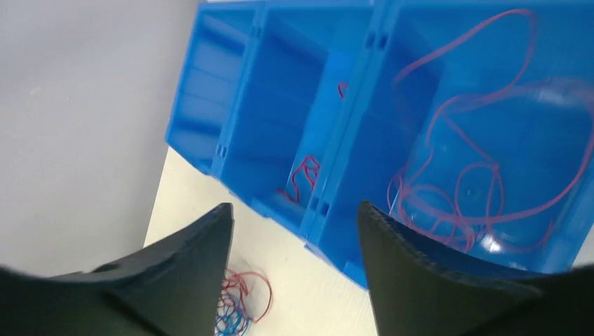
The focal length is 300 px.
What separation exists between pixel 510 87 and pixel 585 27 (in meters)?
0.093

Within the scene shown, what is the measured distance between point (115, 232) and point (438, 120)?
2.506 ft

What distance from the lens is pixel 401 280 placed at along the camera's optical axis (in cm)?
8.1

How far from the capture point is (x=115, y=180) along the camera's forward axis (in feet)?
2.272

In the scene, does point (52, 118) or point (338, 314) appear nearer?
point (338, 314)

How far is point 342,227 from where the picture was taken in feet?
0.857

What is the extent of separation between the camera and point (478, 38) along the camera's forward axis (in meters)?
0.220

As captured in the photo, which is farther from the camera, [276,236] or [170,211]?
[170,211]

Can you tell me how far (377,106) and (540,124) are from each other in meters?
0.138

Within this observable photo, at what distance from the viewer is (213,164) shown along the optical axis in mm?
356

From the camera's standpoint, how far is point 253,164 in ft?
1.220

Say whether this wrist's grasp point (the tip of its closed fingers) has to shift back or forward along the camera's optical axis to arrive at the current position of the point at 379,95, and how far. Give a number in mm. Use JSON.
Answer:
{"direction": "forward", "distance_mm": 84}

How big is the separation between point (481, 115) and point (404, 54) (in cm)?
10.1

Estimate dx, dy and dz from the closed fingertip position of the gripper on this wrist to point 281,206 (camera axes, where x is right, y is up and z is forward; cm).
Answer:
(-1.5, -3.0, 22.9)

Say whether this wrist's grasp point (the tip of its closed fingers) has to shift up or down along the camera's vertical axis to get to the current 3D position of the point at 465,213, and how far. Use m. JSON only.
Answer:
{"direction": "down", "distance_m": 0.024}

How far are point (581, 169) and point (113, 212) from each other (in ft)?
2.701

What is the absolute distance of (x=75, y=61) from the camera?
56.4cm

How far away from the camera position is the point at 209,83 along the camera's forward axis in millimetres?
460

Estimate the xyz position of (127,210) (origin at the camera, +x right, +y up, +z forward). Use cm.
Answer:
(-41.1, -10.4, 73.9)

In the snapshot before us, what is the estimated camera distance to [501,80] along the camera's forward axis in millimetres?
262

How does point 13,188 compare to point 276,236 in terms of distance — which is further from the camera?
point 13,188

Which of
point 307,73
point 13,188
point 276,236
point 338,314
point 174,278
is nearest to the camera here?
point 174,278

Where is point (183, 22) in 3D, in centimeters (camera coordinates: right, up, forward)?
(-24.8, 32.5, 66.8)

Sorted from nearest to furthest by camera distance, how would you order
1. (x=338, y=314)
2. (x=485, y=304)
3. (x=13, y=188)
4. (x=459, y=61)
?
1. (x=485, y=304)
2. (x=459, y=61)
3. (x=338, y=314)
4. (x=13, y=188)

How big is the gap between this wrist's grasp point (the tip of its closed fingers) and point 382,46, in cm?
15.0

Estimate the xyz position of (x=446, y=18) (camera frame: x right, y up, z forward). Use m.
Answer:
(0.106, 0.104, 0.207)

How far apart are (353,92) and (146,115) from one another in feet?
1.958
